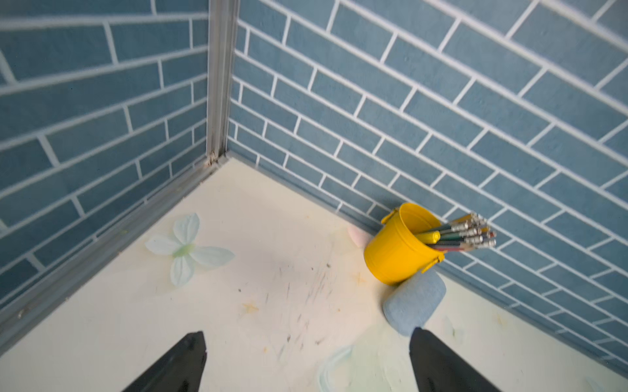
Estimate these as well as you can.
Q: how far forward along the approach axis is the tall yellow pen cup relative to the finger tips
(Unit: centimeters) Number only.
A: 23.5
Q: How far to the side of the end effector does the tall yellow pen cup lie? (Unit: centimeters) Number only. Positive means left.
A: -15.2
